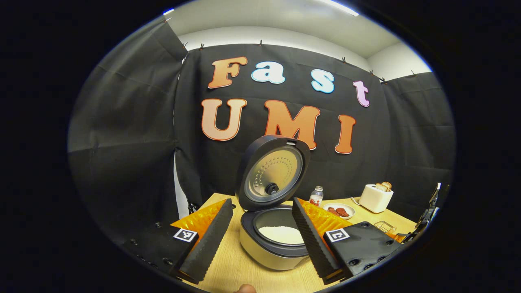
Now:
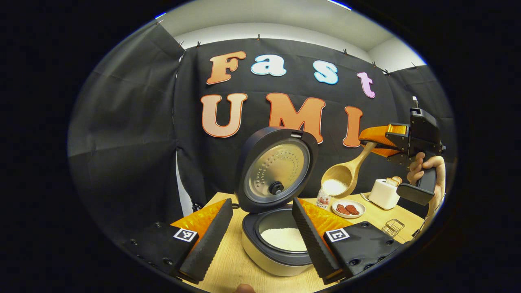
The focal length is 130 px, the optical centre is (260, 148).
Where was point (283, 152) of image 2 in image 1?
[279, 158]
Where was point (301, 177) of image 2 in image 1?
[294, 180]
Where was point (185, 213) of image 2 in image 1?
[181, 212]
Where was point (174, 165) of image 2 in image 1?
[172, 166]
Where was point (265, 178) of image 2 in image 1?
[262, 179]
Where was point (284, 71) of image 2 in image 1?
[283, 78]
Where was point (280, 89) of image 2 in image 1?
[278, 96]
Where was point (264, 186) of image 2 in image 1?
[261, 187]
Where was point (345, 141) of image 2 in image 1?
[337, 147]
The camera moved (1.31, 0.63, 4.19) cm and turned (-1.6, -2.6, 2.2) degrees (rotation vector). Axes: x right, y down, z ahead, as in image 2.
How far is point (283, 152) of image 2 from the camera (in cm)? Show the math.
Match in image 1: (279, 158)
Lens distortion: small
With the camera's turn undone = (279, 158) rotated by (1.6, 2.6, -2.2) degrees = (285, 154)
Shift in x = 285 − 283 = 2 px, too small to triangulate
Estimated depth ≈ 27.5 cm
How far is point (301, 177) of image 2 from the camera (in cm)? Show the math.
Match in image 1: (294, 180)
Lens distortion: too large to triangulate
Estimated depth ≈ 33.5 cm
